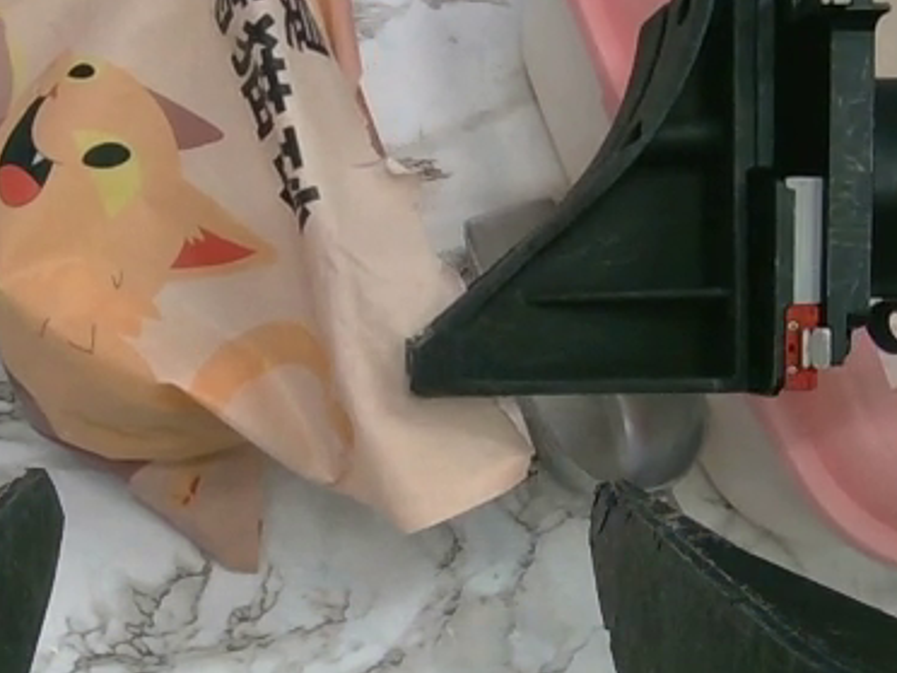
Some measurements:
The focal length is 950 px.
<question>Is the bag at <350, 399> situated farther than 5 cm from the tips of the gripper's fingers, straight-line? (yes/no)</question>
<answer>yes</answer>
<question>In the frame, which way do you look from the bag at <350, 399> to find the cartoon cat at <150, 194>: down or up?</question>
<answer>up</answer>
<question>Should the gripper move to the right or to the left in order to line up with the cartoon cat at <150, 194>?</question>
<answer>left</answer>
